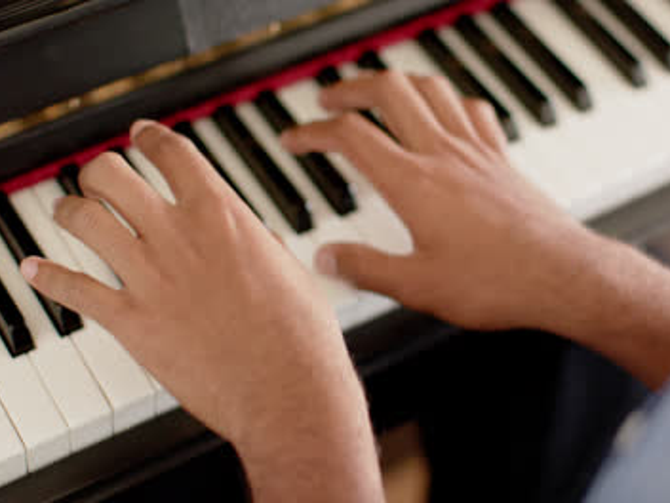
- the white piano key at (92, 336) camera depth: 769 mm
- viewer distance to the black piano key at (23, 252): 790 mm
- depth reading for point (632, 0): 946 mm
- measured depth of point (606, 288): 784 mm
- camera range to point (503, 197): 800 mm
